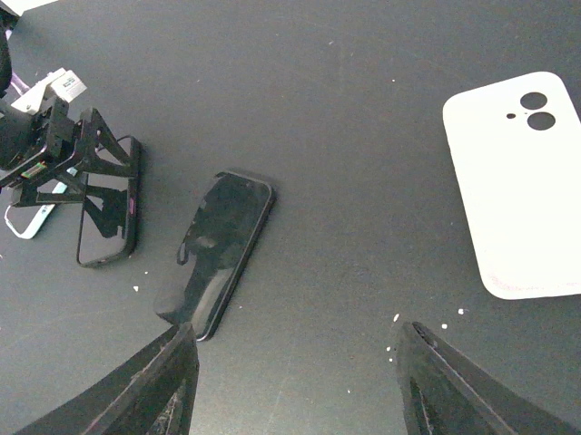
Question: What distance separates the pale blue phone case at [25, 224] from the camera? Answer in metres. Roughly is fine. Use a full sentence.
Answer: The pale blue phone case at [25, 224] appears at a camera distance of 0.45 m.

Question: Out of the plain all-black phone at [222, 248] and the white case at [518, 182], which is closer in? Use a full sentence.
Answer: Comparing the plain all-black phone at [222, 248] with the white case at [518, 182], the nearer to the camera is the white case.

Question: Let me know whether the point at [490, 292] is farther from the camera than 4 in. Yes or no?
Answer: Yes.

